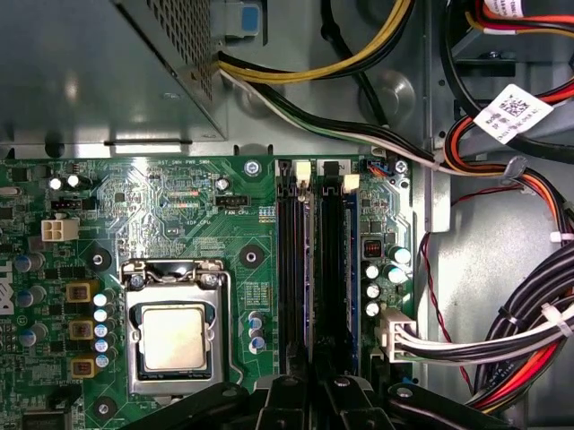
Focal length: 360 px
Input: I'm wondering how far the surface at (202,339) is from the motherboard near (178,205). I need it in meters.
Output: That's roughly 0.066 meters.
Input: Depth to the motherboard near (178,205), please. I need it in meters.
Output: About 0.174 meters.
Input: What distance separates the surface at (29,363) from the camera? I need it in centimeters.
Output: Depth: 17.5 centimeters.
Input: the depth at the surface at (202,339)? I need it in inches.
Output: 6.7 inches, roughly.
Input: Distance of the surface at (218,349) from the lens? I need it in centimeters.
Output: Depth: 17.1 centimeters.
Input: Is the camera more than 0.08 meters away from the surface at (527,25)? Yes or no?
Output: yes
